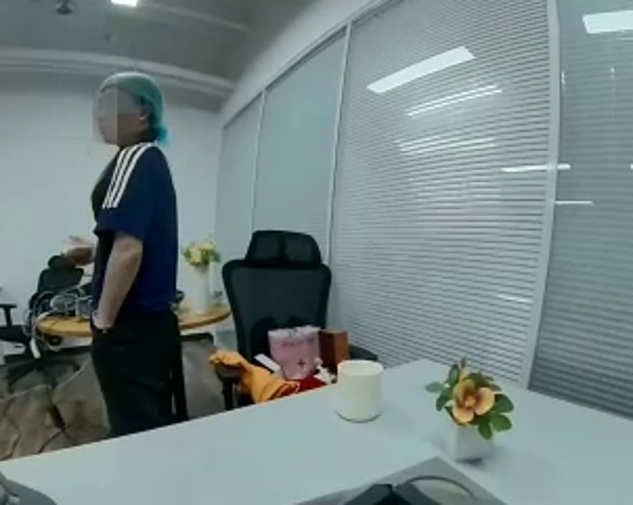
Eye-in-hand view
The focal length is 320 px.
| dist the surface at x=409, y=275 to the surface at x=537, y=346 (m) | 0.55 |
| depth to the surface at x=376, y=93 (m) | 1.43 |
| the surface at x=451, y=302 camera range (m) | 1.00 |
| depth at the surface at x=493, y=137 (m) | 0.92 |
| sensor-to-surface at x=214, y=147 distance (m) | 3.44 |
